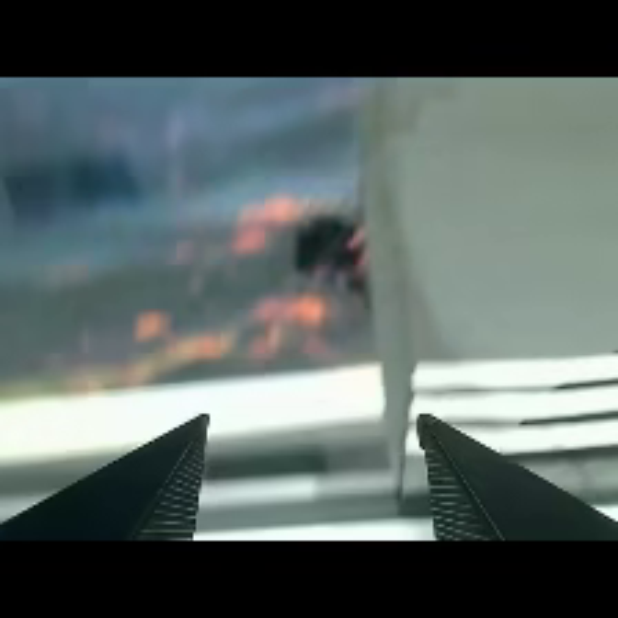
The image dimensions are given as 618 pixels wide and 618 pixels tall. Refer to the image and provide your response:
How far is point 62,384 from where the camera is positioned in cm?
38.8

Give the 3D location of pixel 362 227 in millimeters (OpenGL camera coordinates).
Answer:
(38, 47, -335)

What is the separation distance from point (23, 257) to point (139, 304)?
70mm

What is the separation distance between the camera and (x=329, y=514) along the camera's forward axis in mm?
388

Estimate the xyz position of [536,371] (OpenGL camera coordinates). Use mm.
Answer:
(128, -27, -343)

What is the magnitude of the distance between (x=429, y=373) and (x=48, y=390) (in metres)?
0.220

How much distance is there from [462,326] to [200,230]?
14.6 cm

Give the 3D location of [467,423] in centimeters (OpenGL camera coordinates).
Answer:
(9.7, -5.6, -35.6)

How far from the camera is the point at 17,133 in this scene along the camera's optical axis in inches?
13.90

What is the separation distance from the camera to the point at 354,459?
0.374 metres

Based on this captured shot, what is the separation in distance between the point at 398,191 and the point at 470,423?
0.130 metres

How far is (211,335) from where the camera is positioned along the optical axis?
36.6 cm

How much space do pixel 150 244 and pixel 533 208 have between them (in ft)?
0.646

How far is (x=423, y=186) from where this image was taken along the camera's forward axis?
12.76 inches

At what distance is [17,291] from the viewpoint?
0.375 metres

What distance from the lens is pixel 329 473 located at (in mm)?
379

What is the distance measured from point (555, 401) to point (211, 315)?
188 millimetres

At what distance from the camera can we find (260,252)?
34.9cm
